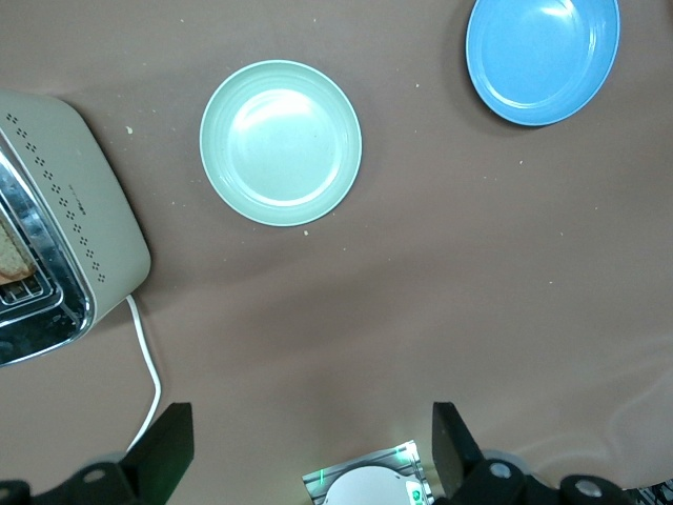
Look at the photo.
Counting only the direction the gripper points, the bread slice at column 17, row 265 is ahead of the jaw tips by 0.184 m.
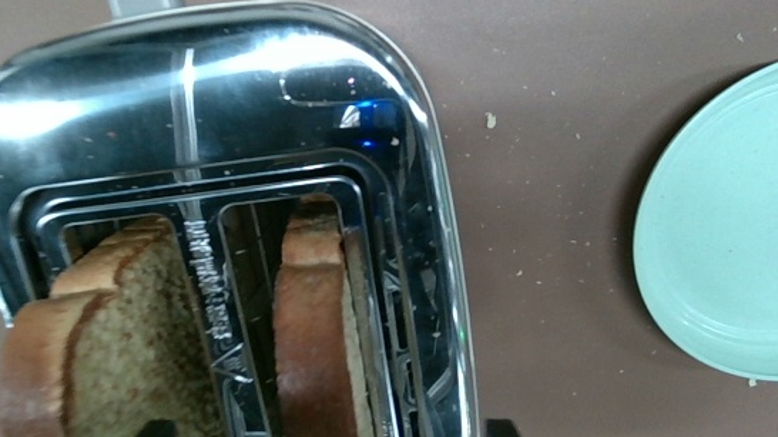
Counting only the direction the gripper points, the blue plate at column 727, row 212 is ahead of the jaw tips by 0.173 m.
